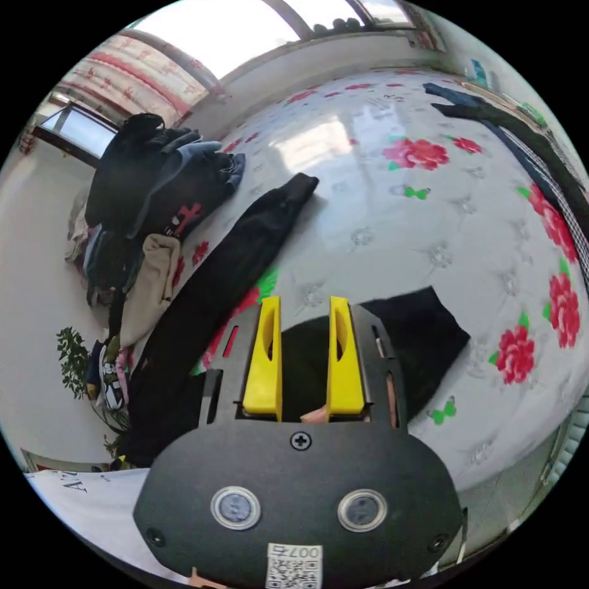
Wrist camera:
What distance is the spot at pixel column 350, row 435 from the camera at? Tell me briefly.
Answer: The range from the camera to the spot at pixel column 350, row 435 is 0.042 m.
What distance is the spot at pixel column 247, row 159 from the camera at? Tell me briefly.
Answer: The range from the camera to the spot at pixel column 247, row 159 is 0.562 m.
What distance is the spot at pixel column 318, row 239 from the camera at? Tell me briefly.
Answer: The range from the camera to the spot at pixel column 318, row 239 is 0.289 m.
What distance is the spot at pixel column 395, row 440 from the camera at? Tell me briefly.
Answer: The range from the camera to the spot at pixel column 395, row 440 is 0.038 m.
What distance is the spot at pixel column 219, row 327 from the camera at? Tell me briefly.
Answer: The range from the camera to the spot at pixel column 219, row 327 is 0.340 m.
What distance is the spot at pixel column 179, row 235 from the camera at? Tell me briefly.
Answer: The range from the camera to the spot at pixel column 179, row 235 is 0.546 m.
